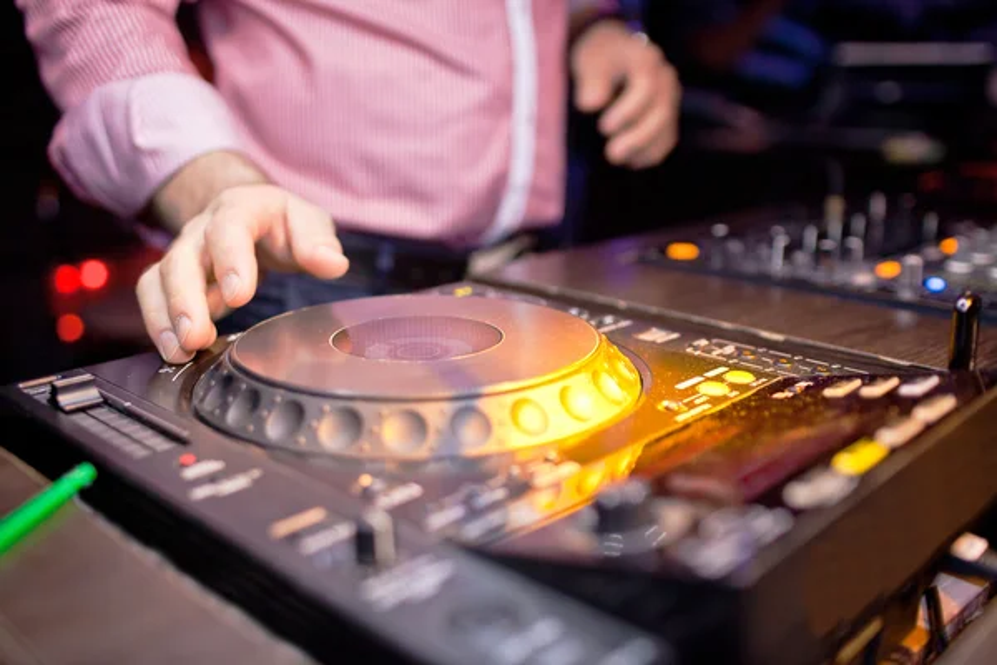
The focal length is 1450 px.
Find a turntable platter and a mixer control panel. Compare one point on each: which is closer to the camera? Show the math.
Turntable platter: at (417, 379), depth ≈ 67.5 cm
Mixer control panel: at (849, 253), depth ≈ 102.0 cm
Compare the depths: 67.5 < 102.0
Closer to the camera: turntable platter
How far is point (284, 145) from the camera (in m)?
1.129
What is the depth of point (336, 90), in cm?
110.4
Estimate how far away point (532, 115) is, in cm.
118.7
